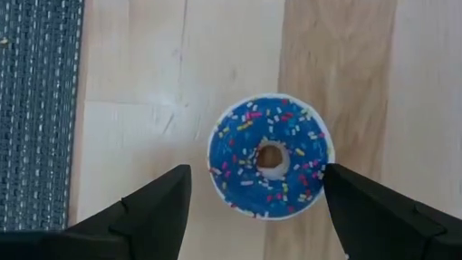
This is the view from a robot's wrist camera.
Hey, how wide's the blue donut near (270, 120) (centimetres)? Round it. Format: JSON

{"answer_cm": 5}

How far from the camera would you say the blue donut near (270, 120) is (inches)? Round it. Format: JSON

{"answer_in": 4}

